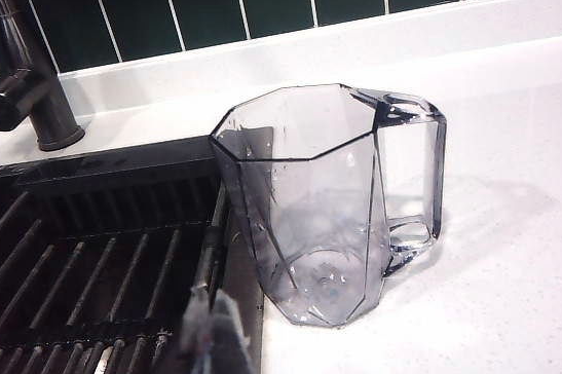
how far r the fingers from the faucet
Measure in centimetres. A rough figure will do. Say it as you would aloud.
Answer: Forty-two centimetres.
